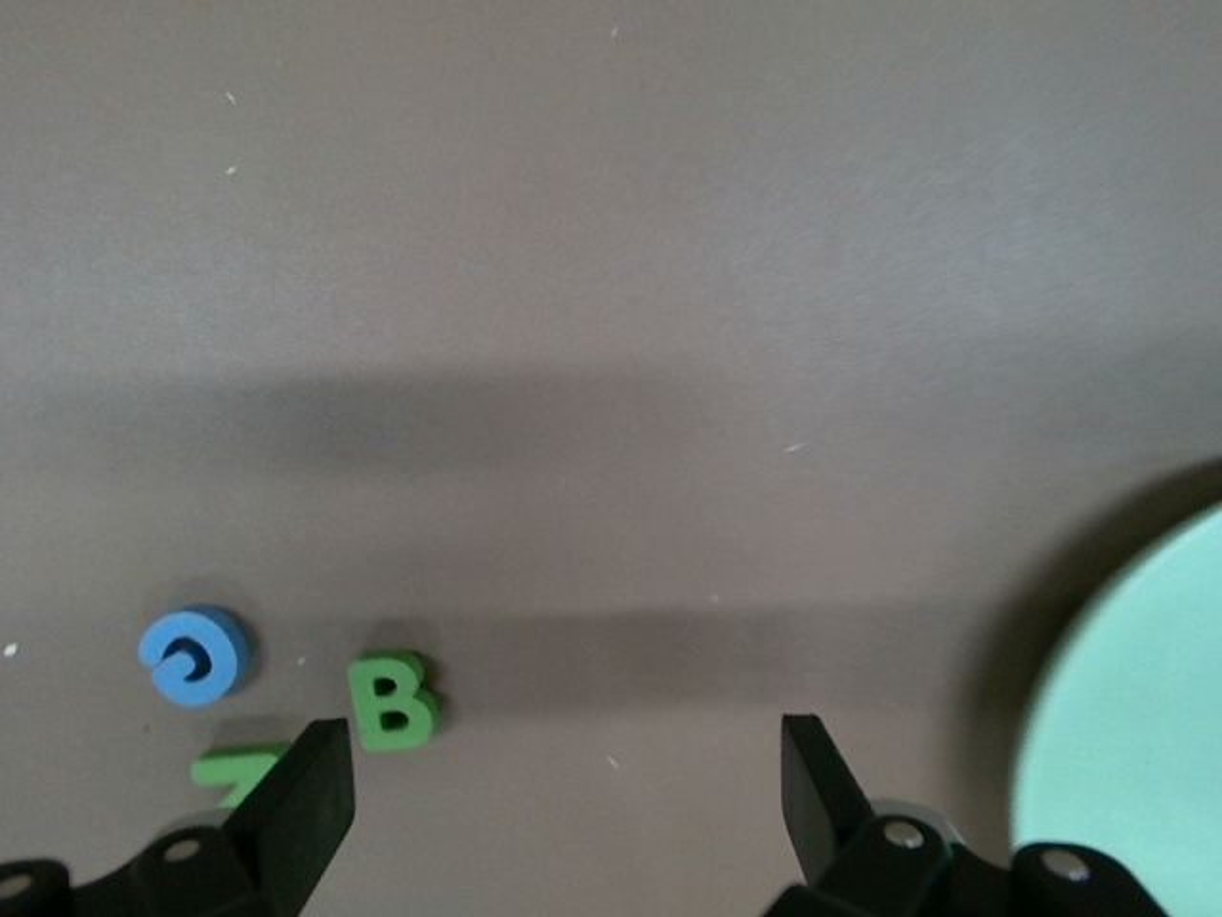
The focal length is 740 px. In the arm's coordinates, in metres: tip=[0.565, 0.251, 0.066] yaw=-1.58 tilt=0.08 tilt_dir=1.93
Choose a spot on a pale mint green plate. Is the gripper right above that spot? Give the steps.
Pale mint green plate: pixel (1117, 768)
Where the gripper would land: (595, 618)
Offset right in the picture ≈ 0.162 m
Offset up in the picture ≈ -0.046 m
Picture right, in the arm's axes = (cos(yaw), sin(yaw)) = (cos(-1.58), sin(-1.58)) = (-0.009, -1.000)
Picture up, in the arm's axes = (-sin(yaw), cos(yaw)) = (1.000, -0.009)
Move = offset right · picture right + offset up · picture up = 0.162 · (-0.009, -1.000) + (-0.046) · (1.000, -0.009) = (-0.047, -0.162) m
Goal = tip + move = (0.565, 0.251) + (-0.047, -0.162) = (0.518, 0.089) m
Length of the move = √((-0.047)² + (-0.162)²) = 0.169 m
Lined up (within 0.02 m)? 0.169 ≥ 0.02, so no
